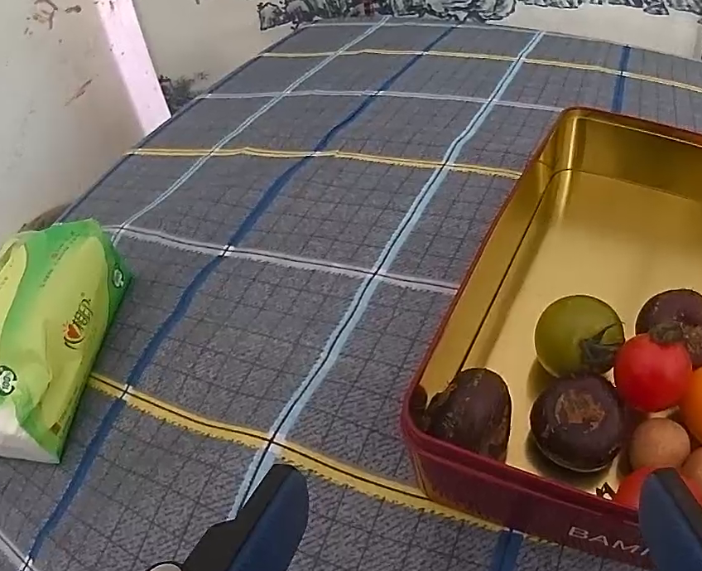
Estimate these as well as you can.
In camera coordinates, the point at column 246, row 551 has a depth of 8cm.
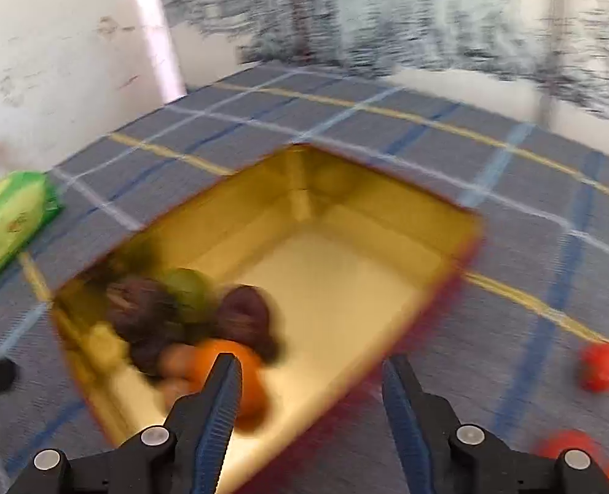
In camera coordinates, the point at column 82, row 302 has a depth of 23cm.
